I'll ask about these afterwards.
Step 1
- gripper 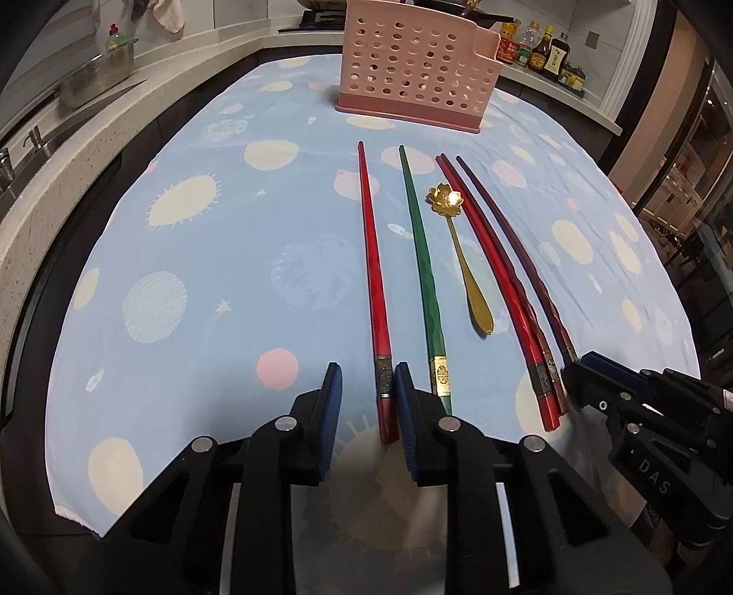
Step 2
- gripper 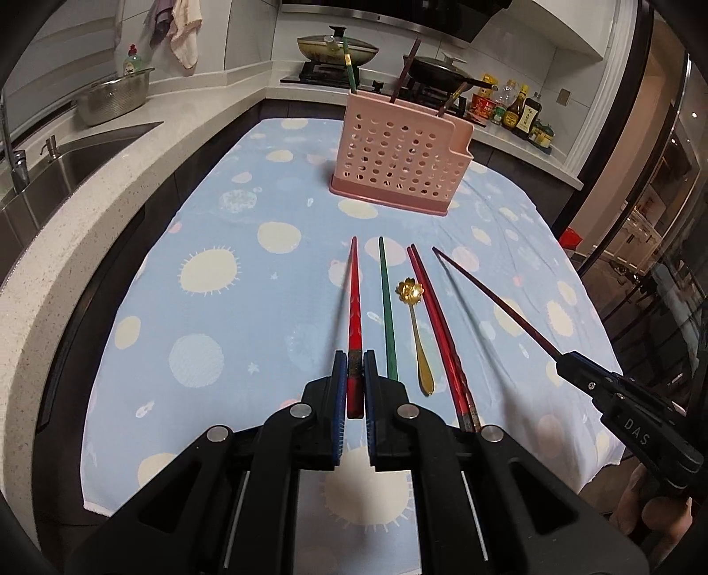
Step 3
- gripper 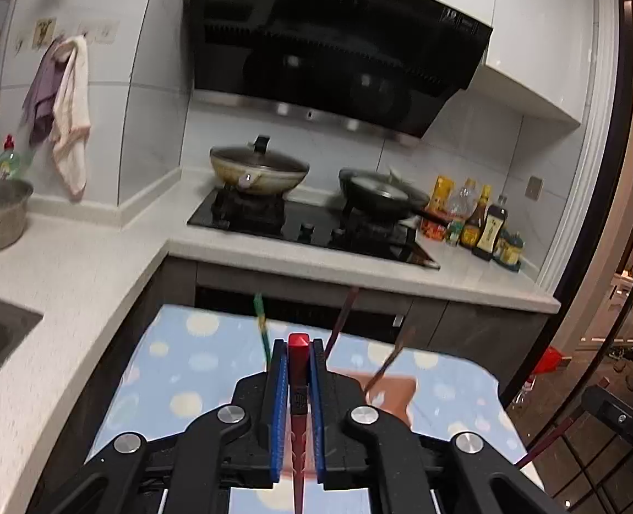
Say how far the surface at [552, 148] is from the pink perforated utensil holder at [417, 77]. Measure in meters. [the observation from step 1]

The distance is about 0.259 meters.

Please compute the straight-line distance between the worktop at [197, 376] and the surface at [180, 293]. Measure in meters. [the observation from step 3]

I get 0.412 meters.

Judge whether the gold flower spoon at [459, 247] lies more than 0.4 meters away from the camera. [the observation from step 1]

Nope.

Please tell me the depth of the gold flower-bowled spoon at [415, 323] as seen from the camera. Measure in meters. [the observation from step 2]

It's 0.253 meters away.

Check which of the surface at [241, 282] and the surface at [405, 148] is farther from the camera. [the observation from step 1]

My answer is the surface at [405, 148].

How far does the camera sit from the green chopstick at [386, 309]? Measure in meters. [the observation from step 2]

0.254 meters, roughly.

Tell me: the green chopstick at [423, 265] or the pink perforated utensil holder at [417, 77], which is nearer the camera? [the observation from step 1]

The green chopstick is closer to the camera.

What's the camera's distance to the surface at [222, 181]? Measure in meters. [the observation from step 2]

Its depth is about 0.338 meters.

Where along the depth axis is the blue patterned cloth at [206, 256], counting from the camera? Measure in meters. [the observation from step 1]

I'd say 0.151 meters.

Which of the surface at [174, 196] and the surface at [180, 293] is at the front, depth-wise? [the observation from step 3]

Going with the surface at [180, 293].

